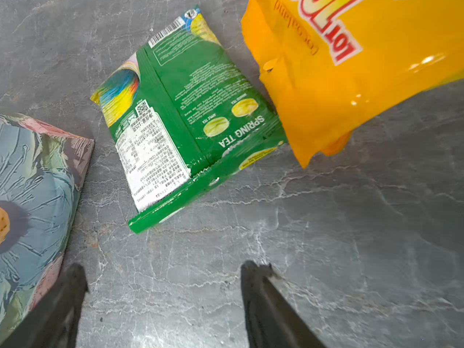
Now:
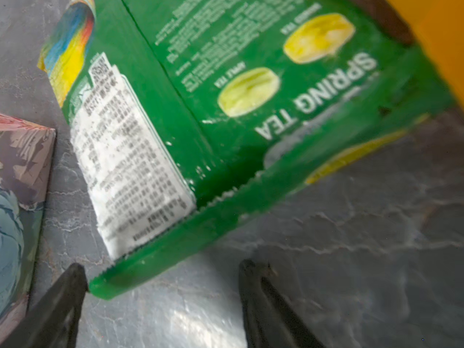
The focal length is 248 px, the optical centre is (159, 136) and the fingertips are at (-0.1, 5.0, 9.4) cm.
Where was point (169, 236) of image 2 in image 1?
[176, 192]
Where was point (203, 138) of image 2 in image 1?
[196, 145]
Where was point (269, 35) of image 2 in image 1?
[226, 103]
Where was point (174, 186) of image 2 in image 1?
[180, 167]
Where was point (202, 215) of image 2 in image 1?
[194, 180]
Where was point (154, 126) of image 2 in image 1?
[172, 138]
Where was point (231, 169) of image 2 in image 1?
[207, 160]
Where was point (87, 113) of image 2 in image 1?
[133, 130]
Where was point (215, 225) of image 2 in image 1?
[200, 185]
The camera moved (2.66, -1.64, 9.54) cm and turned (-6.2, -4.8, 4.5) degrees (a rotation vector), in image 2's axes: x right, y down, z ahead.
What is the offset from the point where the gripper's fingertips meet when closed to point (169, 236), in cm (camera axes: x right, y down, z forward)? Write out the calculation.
Same point in image 1: (176, 192)
Lens distortion: small
Corrected for the turn = (176, 192) rotated by (6.2, 4.8, -4.5) degrees = (200, 162)
Parallax in y = 162 - 236 = -74 px
Pixels from centre = 162 - 136 = 26 px
Depth = (focal length * move down - pixels from centre * move ahead) / parallax = (248 * (-1.64) - 26 * 9.54) / (-74) = (-406.72 - 248.04) / (-74) = -654.76 / (-74) = 8.8 cm
Right of the camera ~ 0.3 cm
Down from the camera ~ 3.3 cm
From the fingertips = (right, down, depth) - fingertips = (0.3, 3.3, 8.8) - (-0.1, 5.0, 9.4) = (0.4, -1.7, -0.6) cm
If I closed now, would that point be between the fingertips? maybe
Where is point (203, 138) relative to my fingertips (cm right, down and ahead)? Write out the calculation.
Same point in image 1: (196, 145)
Lens distortion: small
Corrected for the turn = (196, 145) rotated by (6.2, 4.8, -4.5) degrees = (217, 114)
Parallax in y = 114 - 138 = -24 px
Pixels from centre = 114 - 136 = -22 px
Depth = (focal length * move down - pixels from centre * move ahead) / parallax = (248 * (-1.64) - (-22) * 9.54) / (-24) = (-406.72 - (-209.88)) / (-24) = -196.84 / (-24) = 8.2 cm
Right of the camera = (x - centre x) * depth / focal length = (203 - 159) * 8.2 / 248 = 1.5 cm
Down from the camera = (y - centre y) * depth / focal length = (138 - 136) * 8.2 / 248 = 0.1 cm
From the fingertips = (right, down, depth) - fingertips = (1.5, 0.1, 8.2) - (-0.1, 5.0, 9.4) = (1.6, -4.9, -1.2) cm
If I closed now, would that point be between the fingertips? no
